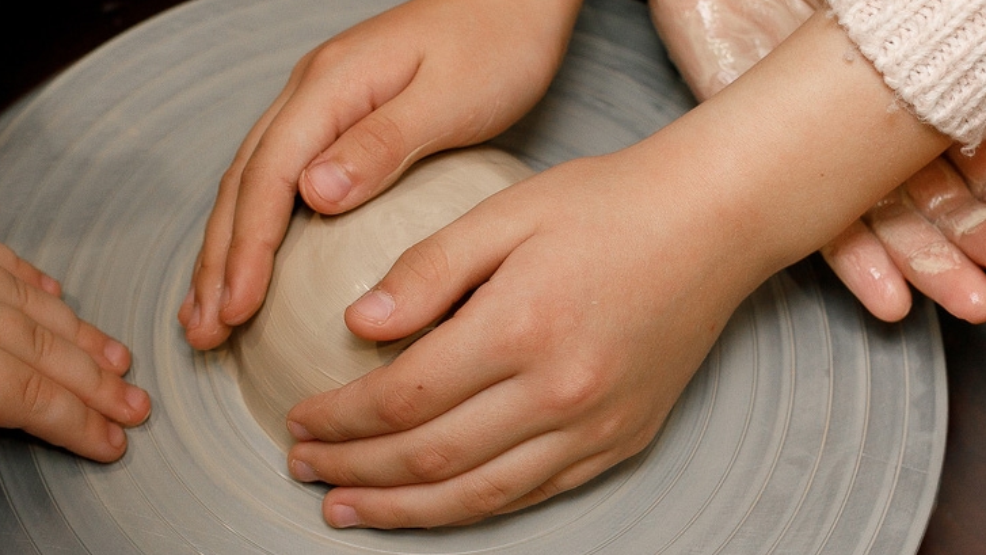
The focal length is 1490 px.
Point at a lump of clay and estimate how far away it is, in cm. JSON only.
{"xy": [350, 273], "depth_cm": 40.7}
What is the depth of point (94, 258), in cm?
44.9
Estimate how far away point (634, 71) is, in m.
0.487
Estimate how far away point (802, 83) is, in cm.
39.1
